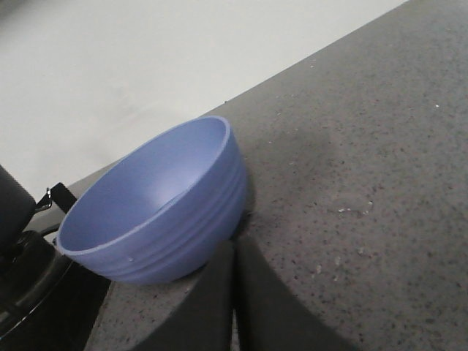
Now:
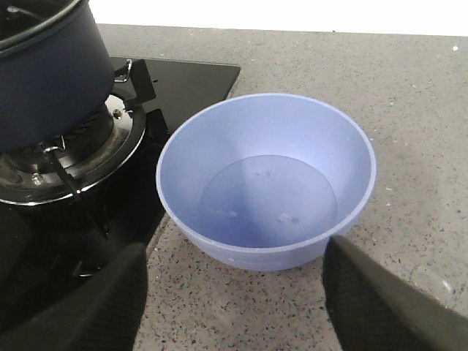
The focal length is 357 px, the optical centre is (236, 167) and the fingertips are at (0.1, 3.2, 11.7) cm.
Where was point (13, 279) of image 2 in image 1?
out of view
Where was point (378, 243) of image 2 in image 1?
[294, 202]
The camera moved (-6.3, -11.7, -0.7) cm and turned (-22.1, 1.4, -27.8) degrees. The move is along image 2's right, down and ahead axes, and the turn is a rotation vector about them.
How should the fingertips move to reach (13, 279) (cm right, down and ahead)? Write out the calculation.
Match in image 1: out of view, so can't triangulate
Estimated depth ≈ 28.0 cm
Right of the camera ≈ -17.3 cm
Down from the camera ≈ 8.7 cm
Offset = (right, down, depth) − fingertips = (-17.3, 8.7, 28.0) − (0.1, 3.2, 11.7) = (-17.4, 5.5, 16.3) cm
Would the fingertips close on that exact spot? no
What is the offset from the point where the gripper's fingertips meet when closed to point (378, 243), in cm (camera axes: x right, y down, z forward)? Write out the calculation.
Match in image 1: (294, 202)
Lens distortion: small
Corrected for the turn = (294, 202) rotated by (22.1, -1.4, 27.8) degrees = (297, 89)
Disparity in y = 89 − 243 = -154 px
Pixels from centre = 89 − 167 = -78 px
Depth = (focal length × move down − pixels from centre × move ahead) ÷ disparity = (357 × (-11.7) − (-78) × (-0.7)) ÷ (-154) = (-4176.9 − 54.6) ÷ (-154) = -4231.5 ÷ (-154) = 27.5 cm
Right of the camera = (x − centre x) × depth ÷ focal length = (378 − 236) × 27.5 ÷ 357 = 10.9 cm
Down from the camera = (y − centre y) × depth ÷ focal length = (243 − 167) × 27.5 ÷ 357 = 5.9 cm
Offset = (right, down, depth) − fingertips = (10.9, 5.9, 27.5) − (0.1, 3.2, 11.7) = (10.8, 2.7, 15.8) cm
Would the fingertips close on that exact spot? no
